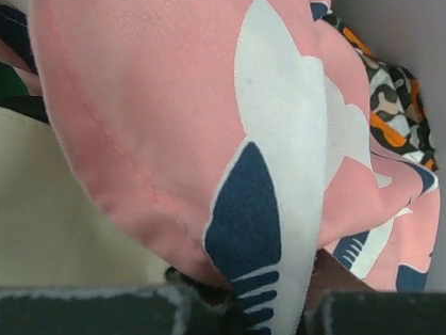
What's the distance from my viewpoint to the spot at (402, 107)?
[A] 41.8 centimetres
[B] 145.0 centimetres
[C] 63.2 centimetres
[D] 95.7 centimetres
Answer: A
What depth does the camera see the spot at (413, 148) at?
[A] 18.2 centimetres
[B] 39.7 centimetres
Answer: B
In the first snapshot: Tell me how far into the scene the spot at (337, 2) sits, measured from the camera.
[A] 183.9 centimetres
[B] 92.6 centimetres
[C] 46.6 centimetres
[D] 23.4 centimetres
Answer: C
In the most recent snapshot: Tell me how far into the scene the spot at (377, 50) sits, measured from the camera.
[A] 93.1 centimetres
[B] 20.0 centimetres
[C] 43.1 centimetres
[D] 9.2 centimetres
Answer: C
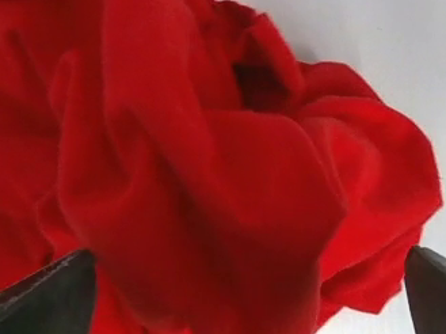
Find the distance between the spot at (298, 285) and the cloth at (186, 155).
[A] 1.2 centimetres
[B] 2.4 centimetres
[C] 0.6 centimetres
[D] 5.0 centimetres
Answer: D
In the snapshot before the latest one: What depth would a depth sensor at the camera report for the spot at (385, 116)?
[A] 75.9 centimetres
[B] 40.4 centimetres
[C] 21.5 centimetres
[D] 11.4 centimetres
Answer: B
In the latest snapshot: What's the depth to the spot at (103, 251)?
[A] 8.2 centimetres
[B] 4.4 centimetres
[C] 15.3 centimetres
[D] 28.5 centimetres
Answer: C
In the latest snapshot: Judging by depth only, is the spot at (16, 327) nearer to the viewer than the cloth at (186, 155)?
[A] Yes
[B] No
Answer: A
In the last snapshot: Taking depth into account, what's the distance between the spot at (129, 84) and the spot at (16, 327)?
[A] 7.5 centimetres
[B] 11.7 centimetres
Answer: A
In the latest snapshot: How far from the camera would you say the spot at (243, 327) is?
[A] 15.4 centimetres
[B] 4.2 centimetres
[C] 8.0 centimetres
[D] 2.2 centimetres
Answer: A
